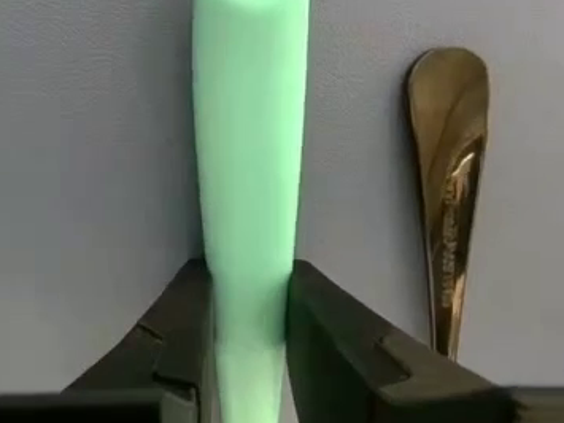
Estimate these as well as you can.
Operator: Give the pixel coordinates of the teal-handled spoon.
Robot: (x=251, y=107)
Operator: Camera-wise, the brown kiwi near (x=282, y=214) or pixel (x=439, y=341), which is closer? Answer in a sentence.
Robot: I don't see any brown kiwi in this image.
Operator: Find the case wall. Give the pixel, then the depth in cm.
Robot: I can't tell, because I don't see any case wall.
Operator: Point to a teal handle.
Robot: (x=251, y=291)
